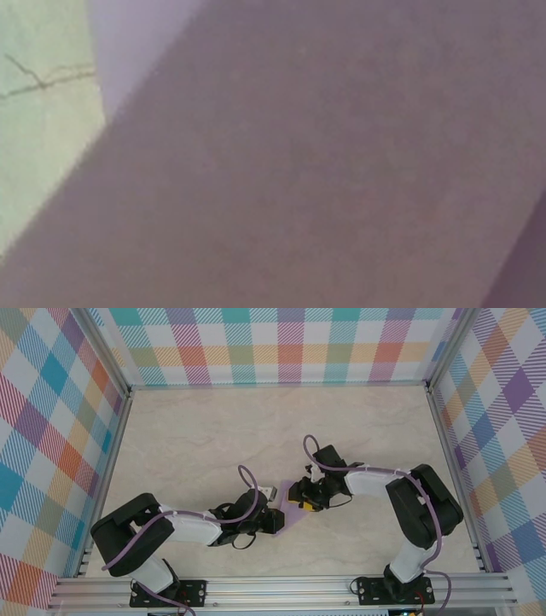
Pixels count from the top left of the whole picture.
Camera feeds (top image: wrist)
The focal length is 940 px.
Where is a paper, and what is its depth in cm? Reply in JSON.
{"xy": [537, 48], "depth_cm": 7.0}
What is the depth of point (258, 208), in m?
0.09
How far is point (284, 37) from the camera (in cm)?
8.6
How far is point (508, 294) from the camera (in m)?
0.08
